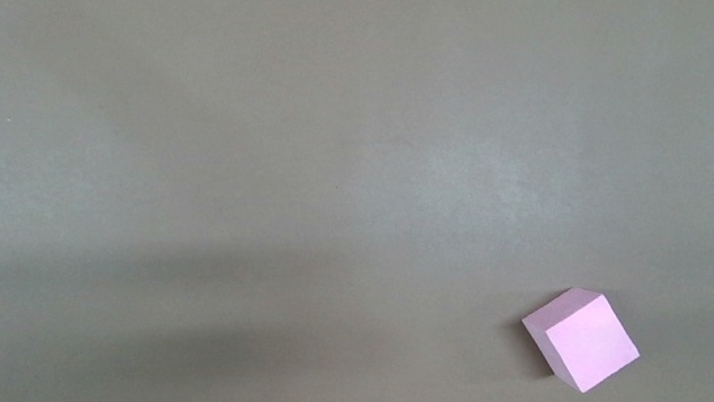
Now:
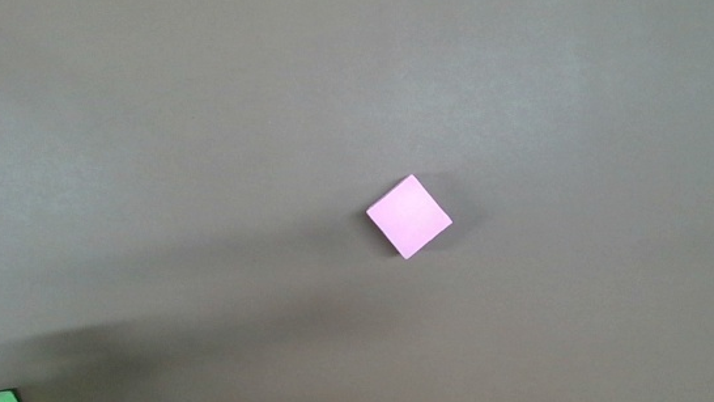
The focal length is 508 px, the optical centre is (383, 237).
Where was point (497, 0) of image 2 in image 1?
[690, 113]
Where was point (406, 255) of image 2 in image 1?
[583, 388]
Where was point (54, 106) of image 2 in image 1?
[169, 150]
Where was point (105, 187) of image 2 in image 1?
[211, 254]
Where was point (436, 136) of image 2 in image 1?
[607, 249]
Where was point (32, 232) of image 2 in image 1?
[106, 296]
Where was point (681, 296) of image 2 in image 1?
out of view
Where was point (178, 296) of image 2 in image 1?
[276, 398]
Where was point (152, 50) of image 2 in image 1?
[302, 104]
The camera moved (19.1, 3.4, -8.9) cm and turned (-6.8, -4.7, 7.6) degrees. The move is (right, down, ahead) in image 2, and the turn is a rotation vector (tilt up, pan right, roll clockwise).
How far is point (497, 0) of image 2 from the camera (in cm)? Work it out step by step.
Same point in image 1: (690, 113)
Lens distortion: small
With the camera's turn undone = (690, 113) rotated by (6.8, 4.7, -7.6) degrees = (739, -9)
Shift in x = 739 - 497 = 242 px
Pixels from centre = 739 - 383 = 356 px
Depth = (focal length * move right - pixels from centre * move ahead) / shift = (508 * 19.1 - 356 * (-8.9)) / 242 = (9702.8 - (-3168.4)) / 242 = 12871.2 / 242 = 53.2 cm
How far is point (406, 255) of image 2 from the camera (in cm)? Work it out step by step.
Same point in image 1: (583, 388)
Lens distortion: small
With the camera's turn undone = (583, 388) rotated by (6.8, 4.7, -7.6) degrees = (642, 298)
Shift in x = 642 - 406 = 236 px
Pixels from centre = 642 - 383 = 259 px
Depth = (focal length * move right - pixels from centre * move ahead) / shift = (508 * 19.1 - 259 * (-8.9)) / 236 = (9702.8 - (-2305.1)) / 236 = 12007.9 / 236 = 50.9 cm
